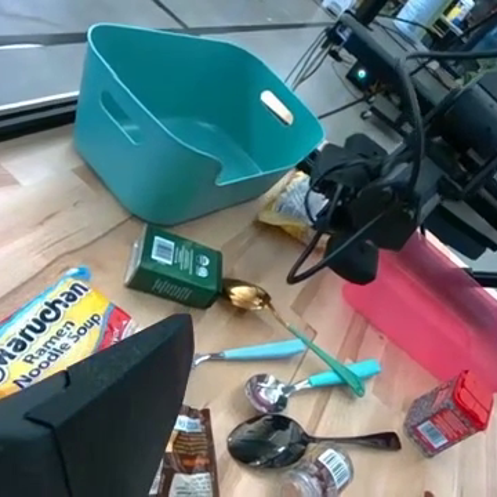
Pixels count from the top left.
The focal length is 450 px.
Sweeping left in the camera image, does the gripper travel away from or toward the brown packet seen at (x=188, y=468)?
toward
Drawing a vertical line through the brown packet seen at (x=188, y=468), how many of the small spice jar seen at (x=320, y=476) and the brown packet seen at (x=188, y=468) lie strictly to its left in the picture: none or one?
none
